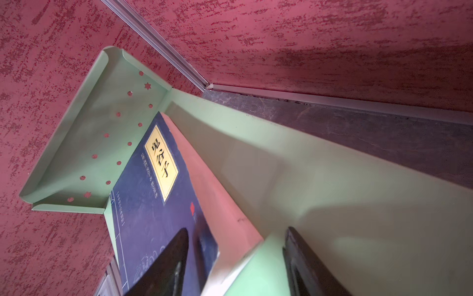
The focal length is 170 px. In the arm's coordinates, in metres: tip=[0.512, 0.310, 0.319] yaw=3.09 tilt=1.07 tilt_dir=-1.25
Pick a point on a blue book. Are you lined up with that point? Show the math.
Blue book: at (155, 202)
Where the gripper would land, going straight down: (237, 239)
Gap right in the picture ≈ -0.092 m
Gap up in the picture ≈ 0.027 m
Picture right, in the arm's axes = (cos(yaw), sin(yaw)) = (cos(3.09), sin(3.09)) = (-0.999, 0.052)
Picture up, in the arm's axes = (-sin(yaw), cos(yaw)) = (-0.052, -0.999)
Move = gap right * picture right + gap up * picture up = -0.092 * (-0.999, 0.052) + 0.027 * (-0.052, -0.999) = (0.091, -0.032) m
New position = tip + move = (0.512, 0.310) + (0.091, -0.032) = (0.603, 0.278) m
Length of the move = sqrt(0.091^2 + (-0.032)^2) = 0.096 m
Lined up (within 0.02 m)? 0.096 >= 0.02, so no
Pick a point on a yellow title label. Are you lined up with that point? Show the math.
Yellow title label: at (161, 158)
Where the gripper would land, going straight down: (237, 239)
Gap right in the picture ≈ -0.090 m
Gap up in the picture ≈ 0.067 m
Picture right, in the arm's axes = (cos(yaw), sin(yaw)) = (cos(3.09), sin(3.09)) = (-0.999, 0.052)
Picture up, in the arm's axes = (-sin(yaw), cos(yaw)) = (-0.052, -0.999)
Move = gap right * picture right + gap up * picture up = -0.090 * (-0.999, 0.052) + 0.067 * (-0.052, -0.999) = (0.086, -0.072) m
New position = tip + move = (0.512, 0.310) + (0.086, -0.072) = (0.598, 0.238) m
Length of the move = sqrt(0.086^2 + (-0.072)^2) = 0.112 m
Lined up (within 0.02 m)? 0.112 >= 0.02, so no
